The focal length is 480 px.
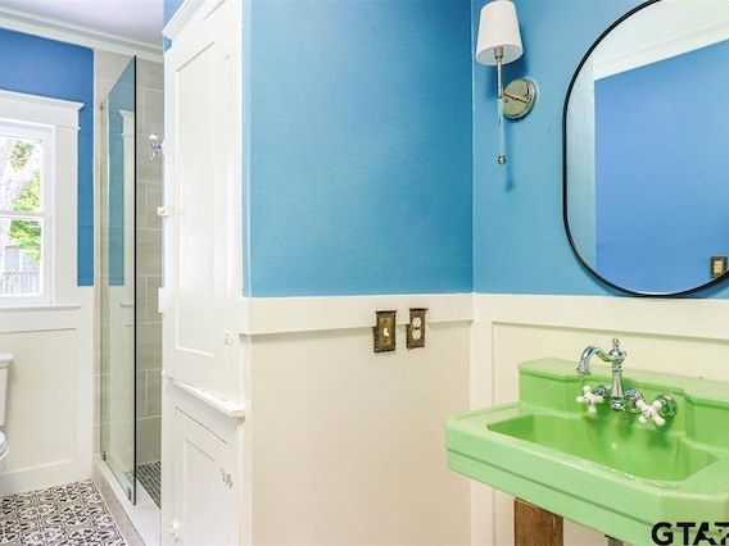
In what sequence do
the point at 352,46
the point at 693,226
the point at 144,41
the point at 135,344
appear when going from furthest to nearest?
the point at 144,41
the point at 135,344
the point at 352,46
the point at 693,226

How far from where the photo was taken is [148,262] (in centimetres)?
266

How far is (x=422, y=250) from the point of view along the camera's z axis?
1567 millimetres

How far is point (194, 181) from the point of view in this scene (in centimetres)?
154

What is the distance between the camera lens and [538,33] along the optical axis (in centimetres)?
149

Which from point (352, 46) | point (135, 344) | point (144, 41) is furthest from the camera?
point (144, 41)

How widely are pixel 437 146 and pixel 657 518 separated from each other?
1.19 meters

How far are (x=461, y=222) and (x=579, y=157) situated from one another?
431 millimetres

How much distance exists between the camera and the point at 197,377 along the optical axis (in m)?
1.50

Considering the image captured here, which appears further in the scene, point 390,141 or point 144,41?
point 144,41

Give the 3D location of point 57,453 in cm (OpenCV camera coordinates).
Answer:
(-168, 98, 266)

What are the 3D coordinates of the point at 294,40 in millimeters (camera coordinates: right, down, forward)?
(-189, -630, 1312)

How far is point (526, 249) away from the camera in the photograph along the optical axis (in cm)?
152

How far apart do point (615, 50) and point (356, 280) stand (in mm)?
941

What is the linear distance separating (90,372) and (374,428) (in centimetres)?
206

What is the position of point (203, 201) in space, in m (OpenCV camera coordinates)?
(-0.49, -0.22, 1.48)

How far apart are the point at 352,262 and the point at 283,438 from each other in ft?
1.71

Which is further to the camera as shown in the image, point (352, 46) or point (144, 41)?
point (144, 41)

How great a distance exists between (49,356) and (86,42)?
177 centimetres

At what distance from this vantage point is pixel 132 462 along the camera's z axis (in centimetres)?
238

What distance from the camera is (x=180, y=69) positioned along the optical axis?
5.43 feet

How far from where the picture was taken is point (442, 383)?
1611 mm

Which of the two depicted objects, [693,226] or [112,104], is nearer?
[693,226]
